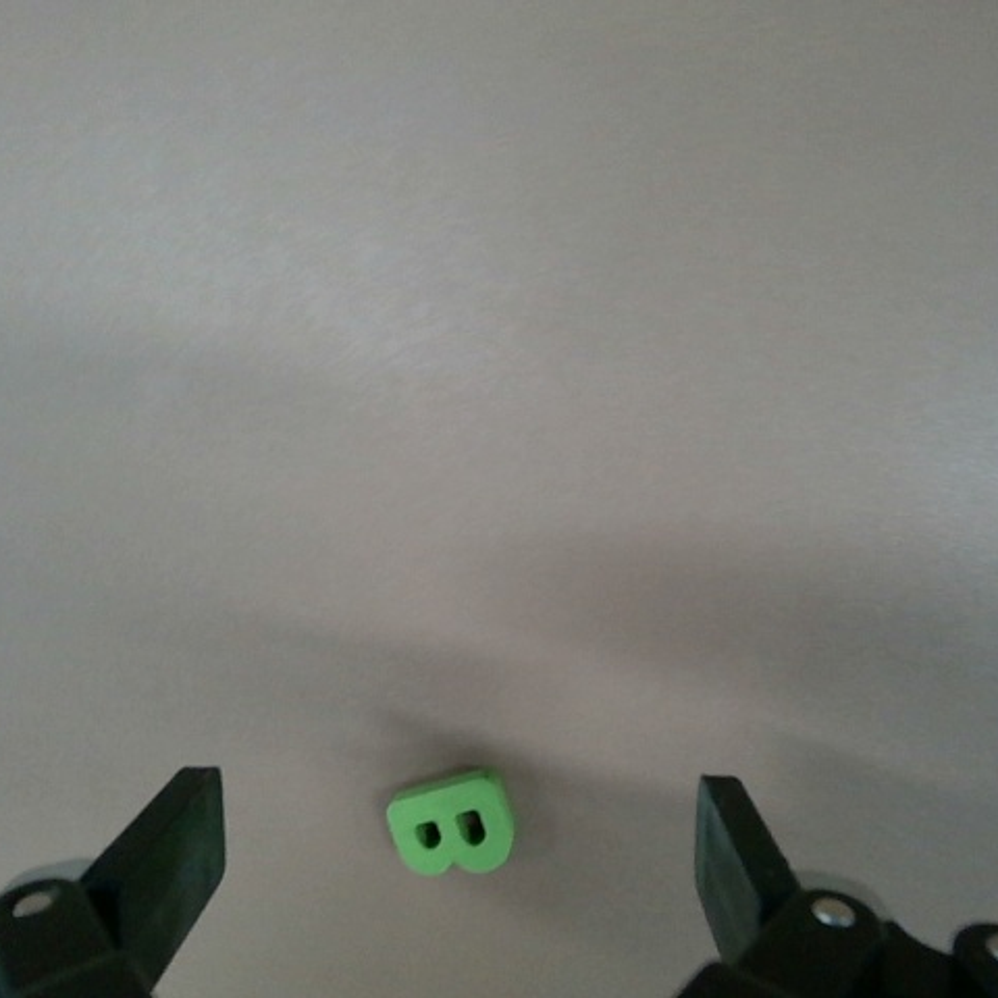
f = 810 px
To line up on the green block, the camera view shows the gripper should go down.
The gripper's remaining advance to be level with the green block is 4.9 cm.
